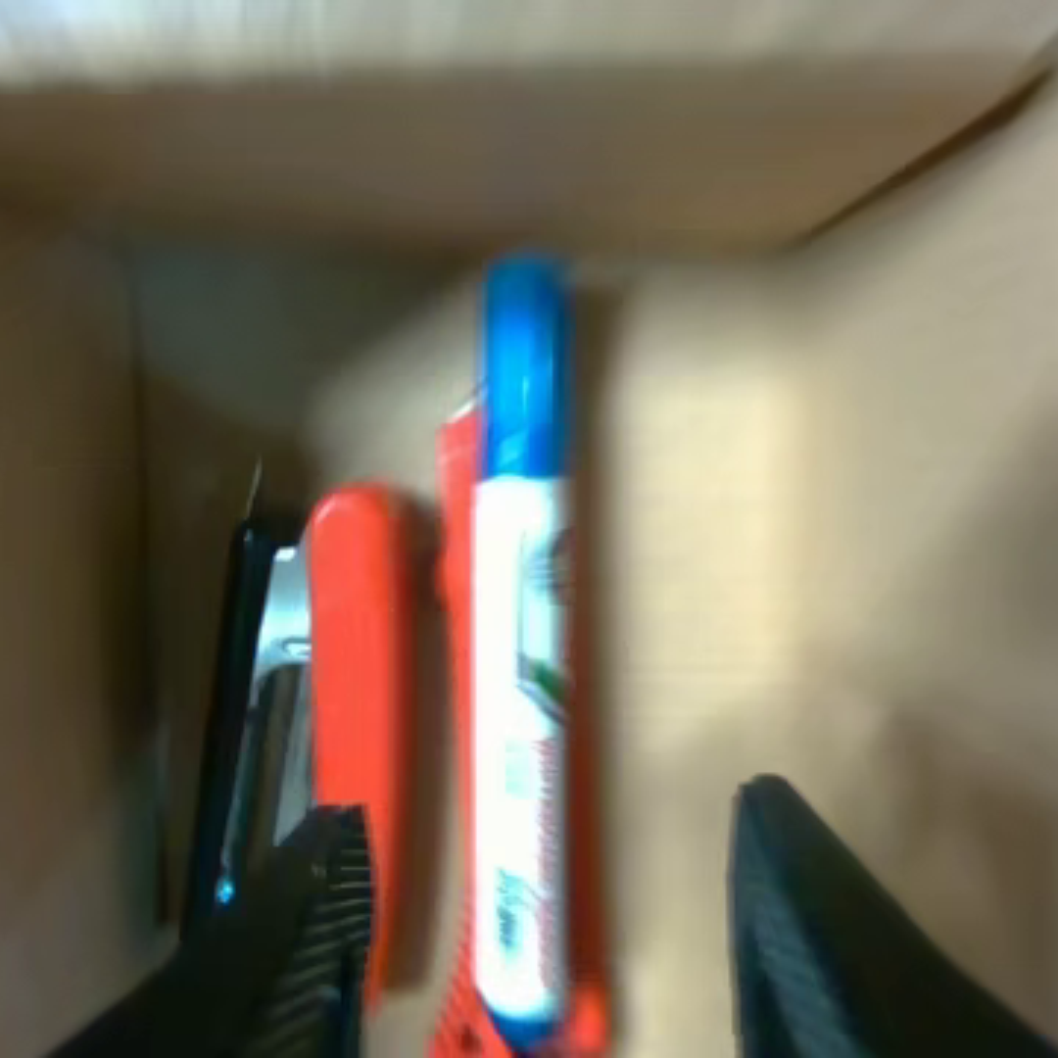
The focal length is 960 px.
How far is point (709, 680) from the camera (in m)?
0.202
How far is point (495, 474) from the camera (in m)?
0.174
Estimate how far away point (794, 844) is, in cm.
8.0
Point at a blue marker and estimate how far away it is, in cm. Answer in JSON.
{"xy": [518, 518], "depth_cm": 17.2}
